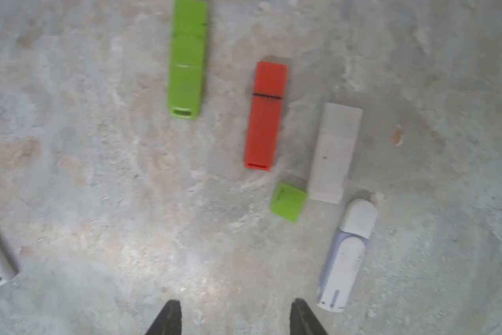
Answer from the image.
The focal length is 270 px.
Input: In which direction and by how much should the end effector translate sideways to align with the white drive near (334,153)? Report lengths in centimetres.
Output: 5.5 cm to the right
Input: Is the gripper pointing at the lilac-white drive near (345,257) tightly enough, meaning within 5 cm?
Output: no
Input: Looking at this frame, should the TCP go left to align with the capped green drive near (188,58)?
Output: yes
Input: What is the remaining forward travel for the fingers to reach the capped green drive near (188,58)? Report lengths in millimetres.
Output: 90 mm
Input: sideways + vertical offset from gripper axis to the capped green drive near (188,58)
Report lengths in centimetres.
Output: 2.7 cm to the left; 6.9 cm up
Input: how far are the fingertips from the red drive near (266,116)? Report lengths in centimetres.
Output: 9.3 cm
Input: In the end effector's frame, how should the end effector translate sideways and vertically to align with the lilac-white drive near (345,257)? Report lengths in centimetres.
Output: 6.4 cm to the right; 3.2 cm down
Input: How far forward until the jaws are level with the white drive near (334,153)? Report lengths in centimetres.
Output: 7.5 cm
